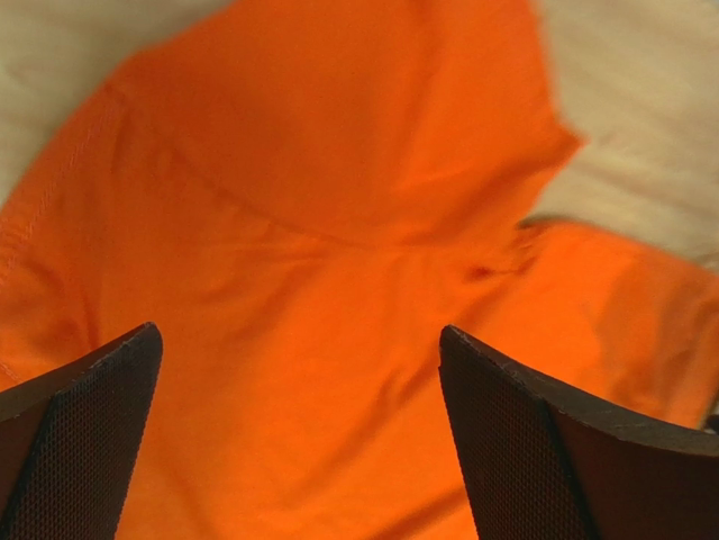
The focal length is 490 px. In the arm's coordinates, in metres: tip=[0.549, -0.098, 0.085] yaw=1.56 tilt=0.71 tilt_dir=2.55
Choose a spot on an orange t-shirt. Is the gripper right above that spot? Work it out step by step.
Orange t-shirt: pixel (275, 196)
Going straight down, the gripper lands at: (222, 265)
Offset right in the picture ≈ 0.026 m
Offset up in the picture ≈ 0.030 m
Picture right, in the arm's axes = (cos(yaw), sin(yaw)) = (cos(1.56), sin(1.56)) = (0.011, 1.000)
Picture up, in the arm's axes = (-sin(yaw), cos(yaw)) = (-1.000, 0.011)
Move = offset right · picture right + offset up · picture up = 0.026 · (0.011, 1.000) + 0.030 · (-1.000, 0.011) = (-0.030, 0.026) m
New position = tip + move = (0.549, -0.098) + (-0.030, 0.026) = (0.519, -0.072) m
Distance to move = √((-0.030)² + 0.026²) = 0.040 m
Lined up (within 0.02 m)? 0.040 ≥ 0.02, so no
